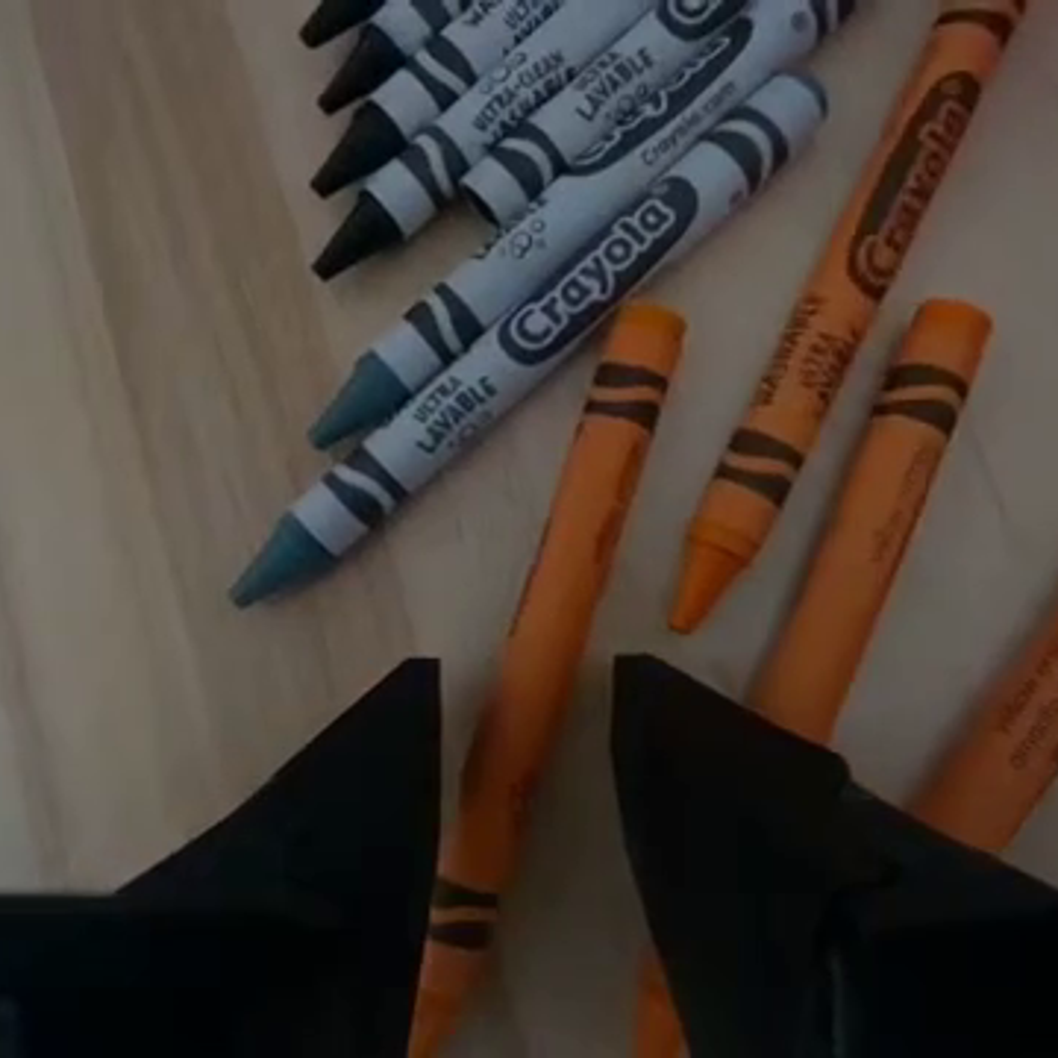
**A curtain drawn across the picture starting from the right side would cover which first, the orange crayon seen at (1038, 709) or the silvery grey crayon seen at (700, 192)?**
the orange crayon

**Working up from the photo's lower edge, would the orange crayon seen at (1038, 709) be met later than the silvery grey crayon seen at (700, 192)?**
no

**Pushing the silvery grey crayon seen at (700, 192) in a straight line until it touches the orange crayon seen at (1038, 709): which way does the silvery grey crayon seen at (700, 192) travel in the camera's view, right or left?**
right

